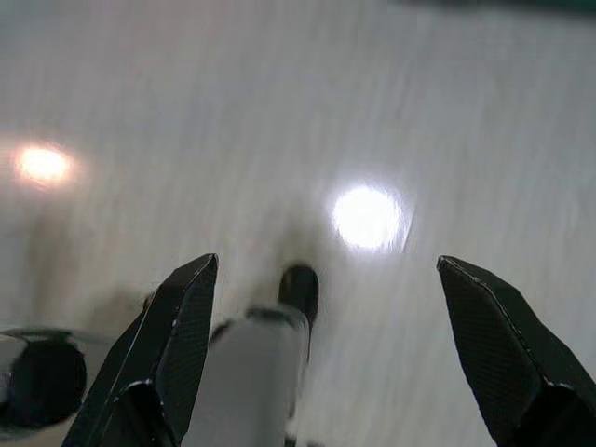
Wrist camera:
> Given pixel column 460, row 240 and pixel column 149, row 370, return the one closer to the camera.
Pixel column 149, row 370
> What is the distance between the camera and pixel column 95, row 393?
6.5 cm
> What is the depth value of pixel column 473, row 253?
64.9 cm
> How far is pixel column 379, row 413 from me, looking through this camera?
64.3 cm
> Tell me if pixel column 285, row 295 is beyond 100 cm from the camera.
No
